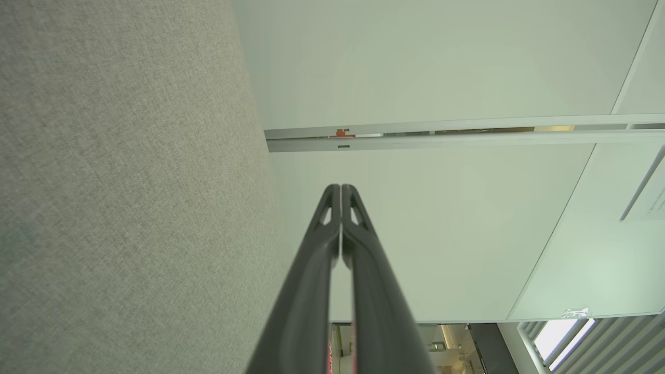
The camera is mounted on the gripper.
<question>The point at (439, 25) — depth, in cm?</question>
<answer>58.0 centimetres</answer>
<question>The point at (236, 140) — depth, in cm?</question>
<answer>30.9 centimetres</answer>
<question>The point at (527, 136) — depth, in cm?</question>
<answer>68.6 centimetres</answer>
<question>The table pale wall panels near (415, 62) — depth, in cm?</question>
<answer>62.7 centimetres</answer>
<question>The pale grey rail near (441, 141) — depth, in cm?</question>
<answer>72.9 centimetres</answer>
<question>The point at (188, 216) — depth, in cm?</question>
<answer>21.7 centimetres</answer>
